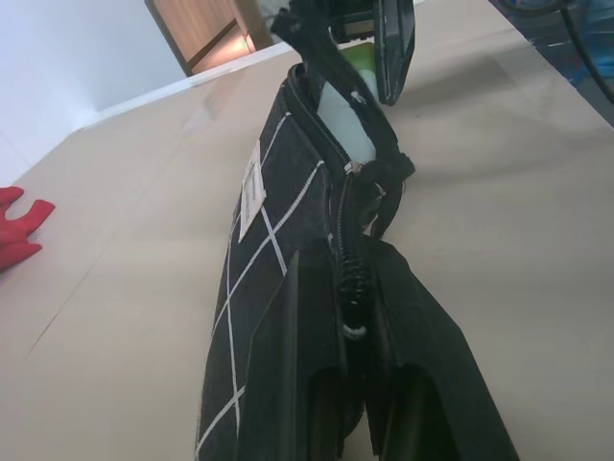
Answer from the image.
camera to the point at (164, 372) distance pls
A: 26.5 inches B: 48.0 inches C: 14.6 inches D: 8.1 inches
D: 8.1 inches
The point at (344, 269) is it farther from camera than the point at (128, 250)?
A: Yes B: No
B: No
Estimate the distance from the camera to the point at (149, 314).
A: 4.6 inches B: 9.7 inches C: 2.2 inches
B: 9.7 inches
What distance is the point at (108, 270) from the camera at?
A: 3.9 inches B: 12.3 inches C: 6.9 inches D: 22.0 inches
B: 12.3 inches
Is it the point at (515, 84) or the point at (383, 321) that's closer to the camera?
A: the point at (515, 84) B: the point at (383, 321)
B: the point at (383, 321)
Please estimate how far the point at (383, 321) lies from the point at (164, 372).
A: 14.5 inches B: 10.1 inches C: 7.0 inches D: 4.9 inches
C: 7.0 inches
